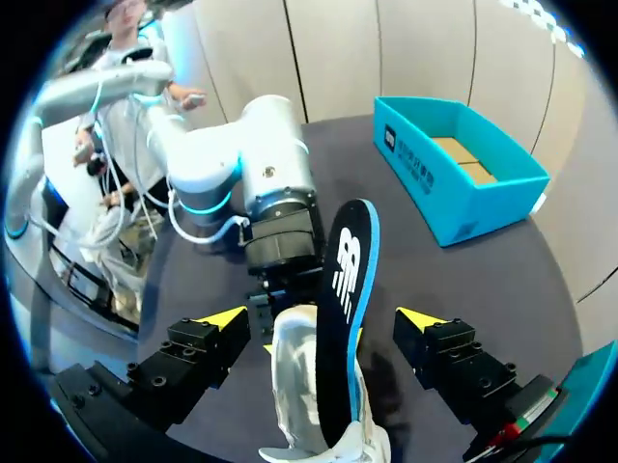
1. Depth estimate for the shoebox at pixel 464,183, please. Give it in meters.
0.214 meters
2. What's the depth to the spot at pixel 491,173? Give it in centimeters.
39.1 centimeters
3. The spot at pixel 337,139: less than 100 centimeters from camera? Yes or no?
Yes
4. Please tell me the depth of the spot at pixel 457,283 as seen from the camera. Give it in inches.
10.6 inches
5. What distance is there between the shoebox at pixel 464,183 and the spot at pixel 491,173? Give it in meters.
0.344 meters
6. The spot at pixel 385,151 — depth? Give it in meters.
0.456 meters
